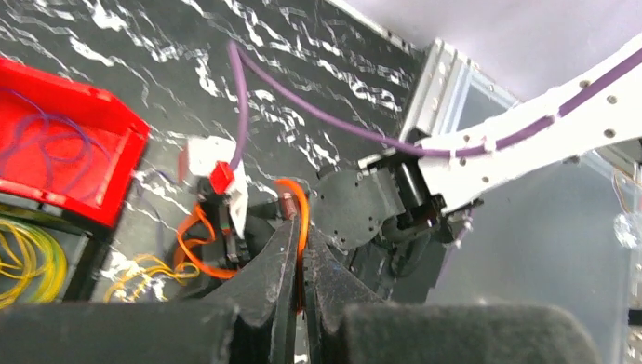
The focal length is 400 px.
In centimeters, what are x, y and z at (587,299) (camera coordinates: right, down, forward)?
(44.4, 19.5, 68.5)

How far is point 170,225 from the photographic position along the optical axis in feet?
1.50

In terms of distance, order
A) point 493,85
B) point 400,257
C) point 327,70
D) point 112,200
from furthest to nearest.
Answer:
point 493,85 → point 327,70 → point 400,257 → point 112,200

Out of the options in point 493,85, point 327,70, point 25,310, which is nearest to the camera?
point 25,310

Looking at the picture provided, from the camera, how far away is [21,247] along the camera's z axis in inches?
15.20

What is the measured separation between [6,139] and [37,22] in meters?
0.15

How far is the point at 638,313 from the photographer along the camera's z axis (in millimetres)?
709

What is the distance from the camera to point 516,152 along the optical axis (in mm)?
304

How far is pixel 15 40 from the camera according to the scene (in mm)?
445

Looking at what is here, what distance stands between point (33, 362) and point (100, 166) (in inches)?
18.59

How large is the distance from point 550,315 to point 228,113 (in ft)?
1.70

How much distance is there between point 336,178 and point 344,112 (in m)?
0.32

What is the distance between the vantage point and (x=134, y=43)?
19.67 inches

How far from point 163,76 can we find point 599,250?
2.543 ft

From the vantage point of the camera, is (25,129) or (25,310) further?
(25,129)

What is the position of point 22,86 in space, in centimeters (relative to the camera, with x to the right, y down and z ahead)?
(-30.1, -9.7, 38.8)

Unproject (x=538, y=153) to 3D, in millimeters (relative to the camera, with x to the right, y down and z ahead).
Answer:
(158, -21, 296)

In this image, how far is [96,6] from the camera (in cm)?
49.3

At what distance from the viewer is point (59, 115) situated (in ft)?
1.42

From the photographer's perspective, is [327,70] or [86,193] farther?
[327,70]

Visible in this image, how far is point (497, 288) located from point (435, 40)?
1.380 ft

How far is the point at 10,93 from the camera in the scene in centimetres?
40.7

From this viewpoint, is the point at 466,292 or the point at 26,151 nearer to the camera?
the point at 26,151
